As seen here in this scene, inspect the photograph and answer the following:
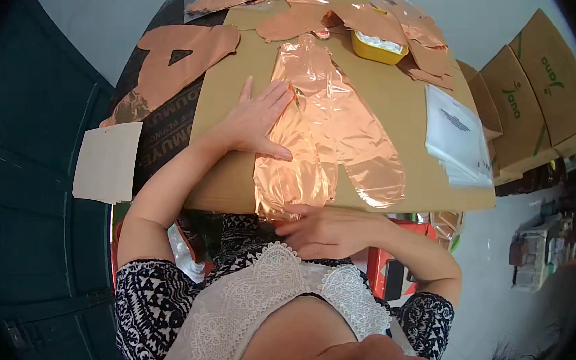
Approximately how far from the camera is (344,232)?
26.7 cm

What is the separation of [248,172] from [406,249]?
28.7 centimetres

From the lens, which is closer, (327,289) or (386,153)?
(327,289)

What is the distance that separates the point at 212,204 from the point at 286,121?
20.2cm

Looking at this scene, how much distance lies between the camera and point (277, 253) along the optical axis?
0.273 metres

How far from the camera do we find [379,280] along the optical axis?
25.52 inches

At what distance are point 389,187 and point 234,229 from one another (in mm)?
401

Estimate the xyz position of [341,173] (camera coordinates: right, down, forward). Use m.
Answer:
(0.094, -0.011, 0.359)

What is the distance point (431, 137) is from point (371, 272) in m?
0.530

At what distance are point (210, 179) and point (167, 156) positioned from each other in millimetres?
114

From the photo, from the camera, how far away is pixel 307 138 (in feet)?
1.228

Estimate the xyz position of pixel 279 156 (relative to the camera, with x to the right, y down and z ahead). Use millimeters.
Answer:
(-14, -40, 357)

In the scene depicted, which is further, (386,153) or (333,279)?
(386,153)

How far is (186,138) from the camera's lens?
14.73 inches

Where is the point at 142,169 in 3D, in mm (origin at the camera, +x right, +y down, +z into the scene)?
(-310, -21, 367)

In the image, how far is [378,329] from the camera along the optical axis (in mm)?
188

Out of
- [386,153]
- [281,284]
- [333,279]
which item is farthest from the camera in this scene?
[386,153]

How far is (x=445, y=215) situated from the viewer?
941 mm

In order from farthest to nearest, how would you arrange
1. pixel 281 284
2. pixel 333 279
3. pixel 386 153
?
pixel 386 153, pixel 333 279, pixel 281 284

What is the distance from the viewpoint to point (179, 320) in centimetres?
15.8

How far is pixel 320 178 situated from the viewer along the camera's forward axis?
14.04 inches

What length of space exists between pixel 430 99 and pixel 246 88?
428mm
